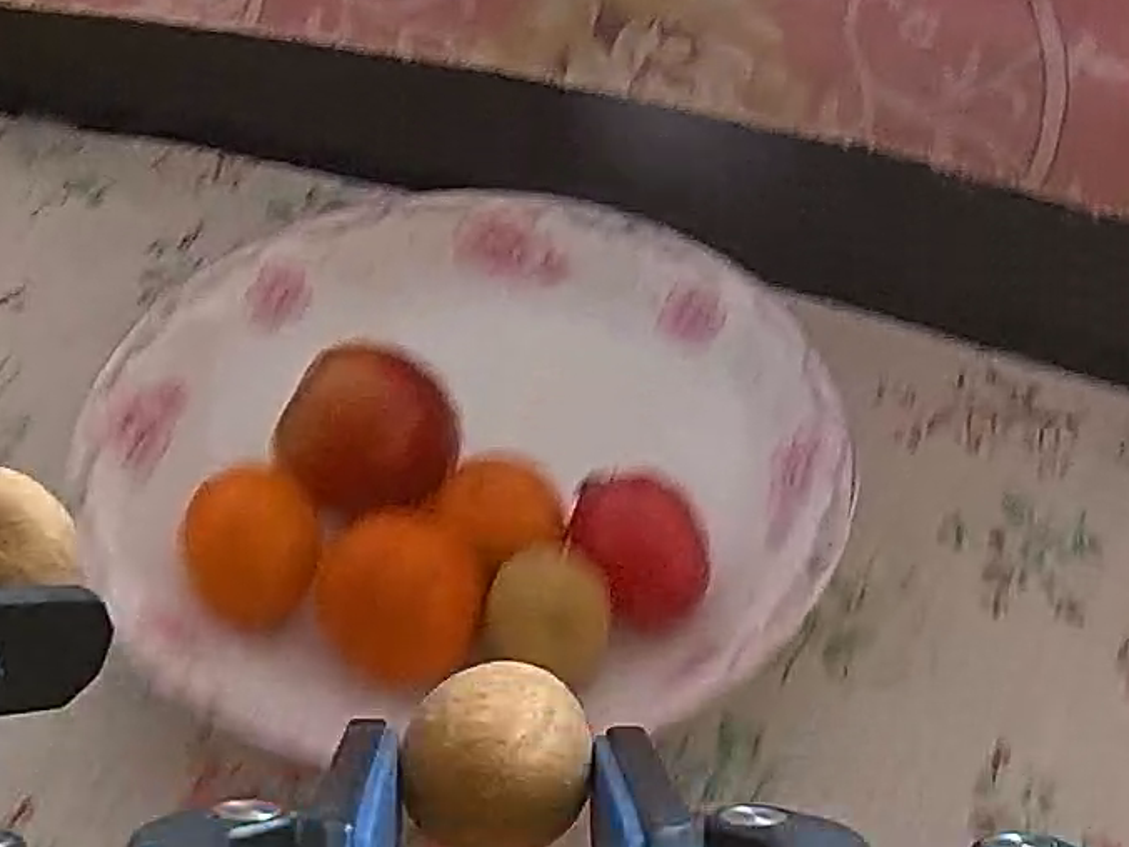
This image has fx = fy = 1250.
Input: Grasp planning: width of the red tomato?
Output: 2.4 cm
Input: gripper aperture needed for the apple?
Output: 3.9 cm
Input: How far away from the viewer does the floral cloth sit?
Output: 28.8 cm
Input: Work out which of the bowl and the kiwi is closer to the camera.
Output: The kiwi
